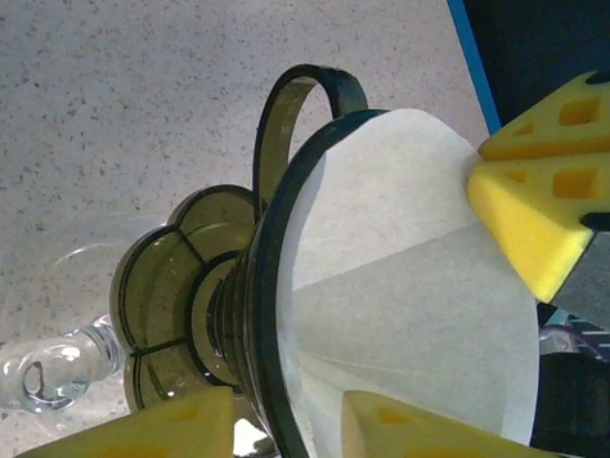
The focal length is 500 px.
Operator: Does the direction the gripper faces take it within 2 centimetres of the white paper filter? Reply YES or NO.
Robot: NO
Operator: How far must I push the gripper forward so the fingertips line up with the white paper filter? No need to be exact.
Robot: Approx. 5 centimetres
